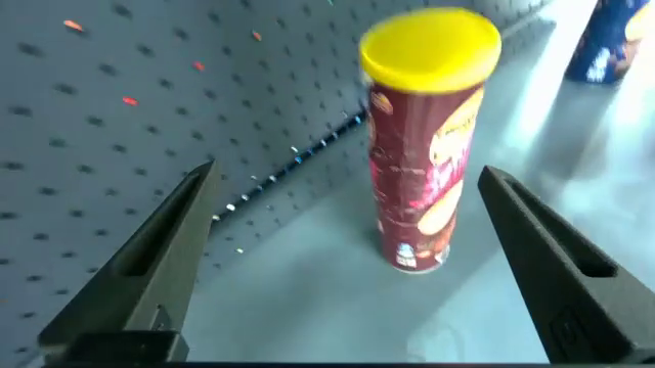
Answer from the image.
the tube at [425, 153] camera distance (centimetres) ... 19.8
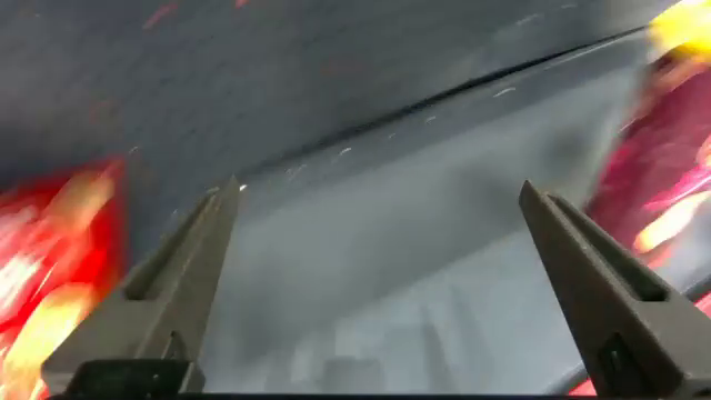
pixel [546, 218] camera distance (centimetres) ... 11.0
